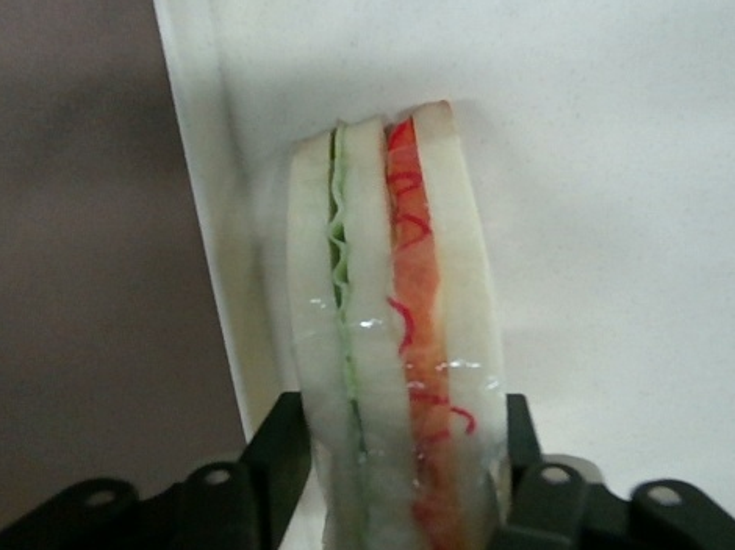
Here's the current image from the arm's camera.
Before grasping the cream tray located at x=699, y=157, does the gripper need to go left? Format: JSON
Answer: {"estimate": false}
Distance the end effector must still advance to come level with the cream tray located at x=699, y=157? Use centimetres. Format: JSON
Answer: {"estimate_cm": 3.4}
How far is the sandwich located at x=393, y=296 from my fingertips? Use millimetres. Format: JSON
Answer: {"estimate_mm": 47}
